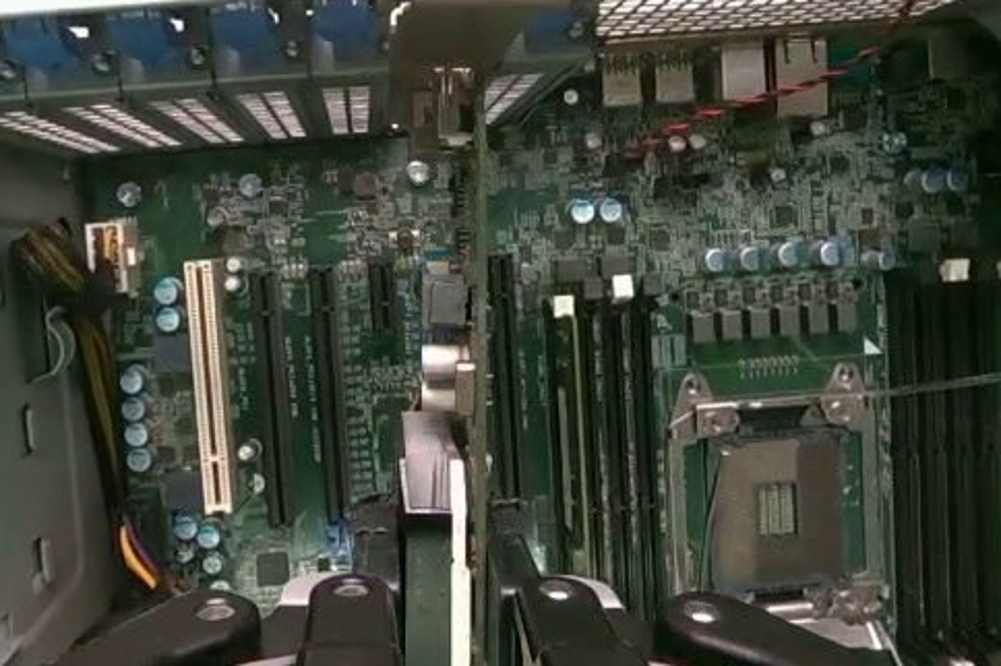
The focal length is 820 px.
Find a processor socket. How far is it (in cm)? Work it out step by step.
Pixel: (772, 503)
Opposite edges: (668, 487), (877, 473)
Size in pixels = sqrt((877 - 668)^2 + (487 - 473)^2) = 209 px
Actual size ≈ 7.7 cm
Distance from the camera = focal length * actual size / size in pixels = 820 * 7.7 / 209 = 30.2 cm
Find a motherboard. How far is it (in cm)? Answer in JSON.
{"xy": [718, 220], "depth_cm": 28.7}
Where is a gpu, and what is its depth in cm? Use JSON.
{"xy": [435, 491], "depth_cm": 14.1}
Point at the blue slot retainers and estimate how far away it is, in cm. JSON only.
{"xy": [141, 46], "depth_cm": 16.3}
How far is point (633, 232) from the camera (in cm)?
28.6
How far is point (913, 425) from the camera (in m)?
0.290
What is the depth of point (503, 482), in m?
0.288
